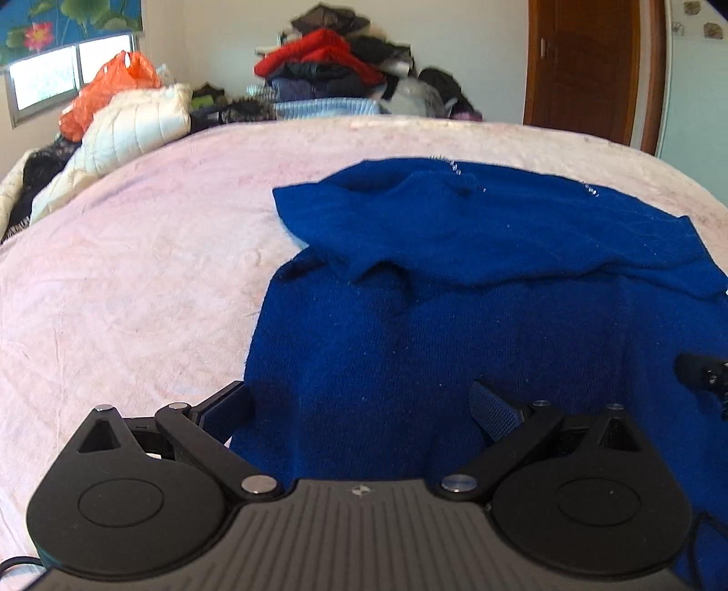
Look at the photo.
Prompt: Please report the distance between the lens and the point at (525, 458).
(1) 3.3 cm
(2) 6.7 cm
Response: (2)

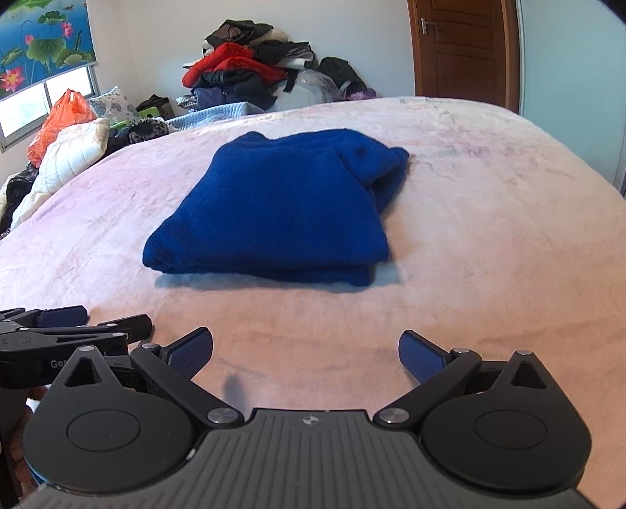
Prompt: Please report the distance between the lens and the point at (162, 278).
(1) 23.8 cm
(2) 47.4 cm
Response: (1)

